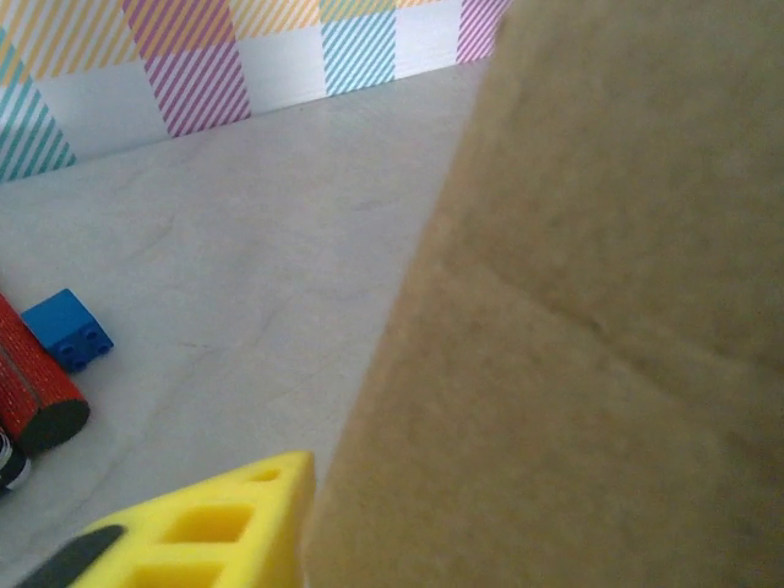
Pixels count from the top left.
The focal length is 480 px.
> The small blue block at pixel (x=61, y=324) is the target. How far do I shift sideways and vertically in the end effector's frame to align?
left by 207 mm and down by 77 mm
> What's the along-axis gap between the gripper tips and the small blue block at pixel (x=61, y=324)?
around 198 mm
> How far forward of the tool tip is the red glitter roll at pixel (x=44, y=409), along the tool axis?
around 140 mm
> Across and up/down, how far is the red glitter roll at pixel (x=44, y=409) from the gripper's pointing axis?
left by 188 mm and down by 99 mm
